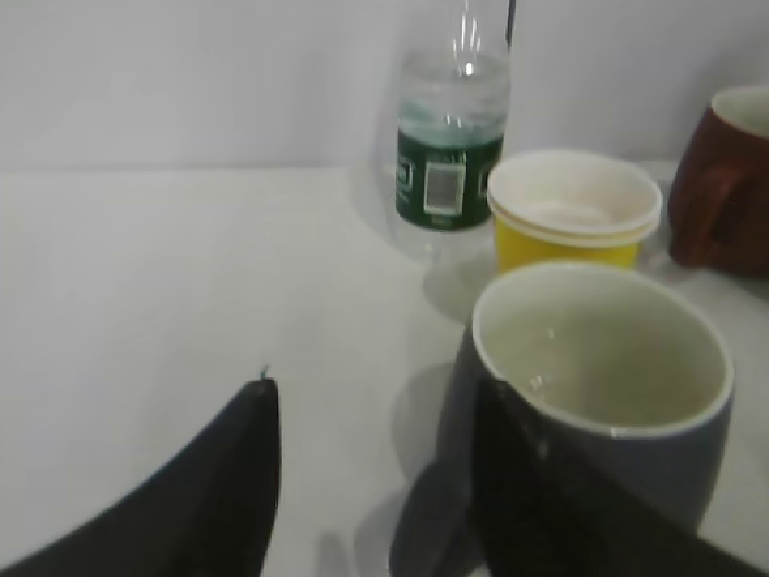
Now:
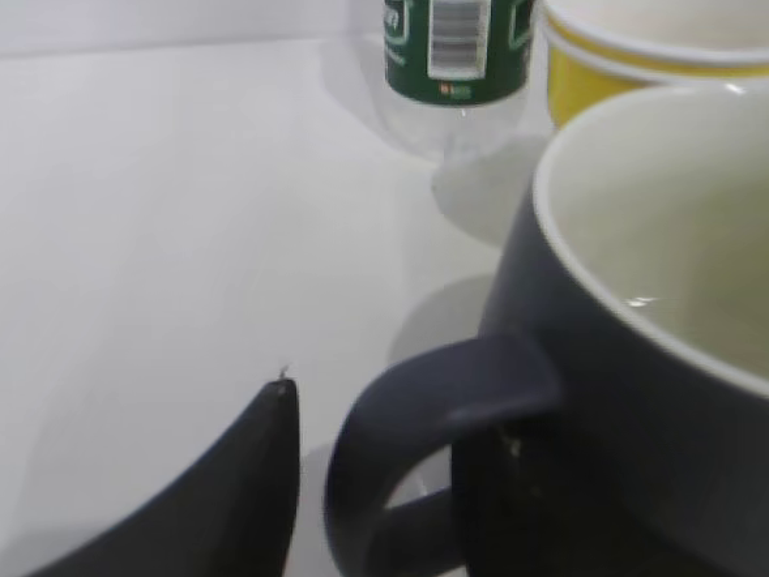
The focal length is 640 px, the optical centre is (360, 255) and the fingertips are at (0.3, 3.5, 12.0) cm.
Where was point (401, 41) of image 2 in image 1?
[407, 188]
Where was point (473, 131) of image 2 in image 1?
[453, 246]
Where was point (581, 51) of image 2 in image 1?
[506, 219]
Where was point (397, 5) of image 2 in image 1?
[405, 166]
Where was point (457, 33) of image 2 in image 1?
[443, 187]
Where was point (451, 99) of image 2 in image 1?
[438, 226]
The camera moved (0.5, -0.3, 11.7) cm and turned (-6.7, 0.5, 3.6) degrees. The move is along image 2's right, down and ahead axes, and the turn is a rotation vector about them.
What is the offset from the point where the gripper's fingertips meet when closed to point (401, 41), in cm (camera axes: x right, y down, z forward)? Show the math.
Same point in image 1: (407, 188)
Lens distortion: small
Without the rotation = (407, 188) rotated by (6.7, -0.5, -3.6) degrees = (395, 108)
Disparity in y = 108 - 41 = 67 px
Pixels from centre = 108 - 255 = -147 px
Depth = (focal length * move down - pixels from centre * move ahead) / disparity = (640 * (-0.3) - (-147) * 11.7) / 67 = (-192 - (-1719.9)) / 67 = 1527.9 / 67 = 22.8 cm
Right of the camera = (x - centre x) * depth / focal length = (401 - 360) * 22.8 / 640 = 1.5 cm
Down from the camera = (y - centre y) * depth / focal length = (41 - 255) * 22.8 / 640 = -7.6 cm
Offset = (right, down, depth) - fingertips = (1.5, -7.6, 22.8) - (0.3, 3.5, 12.0) = (1.2, -11.1, 10.8) cm
Between the fingers? no
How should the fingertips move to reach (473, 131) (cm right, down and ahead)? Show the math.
Same point in image 1: (453, 246)
Lens distortion: small
Without the rotation = (453, 246) rotated by (6.7, -0.5, -3.6) degrees = (445, 165)
Disparity in y = 165 - 131 = 34 px
Pixels from centre = 165 - 255 = -90 px
Depth = (focal length * move down - pixels from centre * move ahead) / disparity = (640 * (-0.3) - (-90) * 11.7) / 34 = (-192 - (-1053)) / 34 = 861 / 34 = 25.3 cm
Right of the camera = (x - centre x) * depth / focal length = (473 - 360) * 25.3 / 640 = 4.5 cm
Down from the camera = (y - centre y) * depth / focal length = (131 - 255) * 25.3 / 640 = -4.9 cm
Offset = (right, down, depth) - fingertips = (4.5, -4.9, 25.3) - (0.3, 3.5, 12.0) = (4.2, -8.4, 13.3) cm
Between the fingers? no
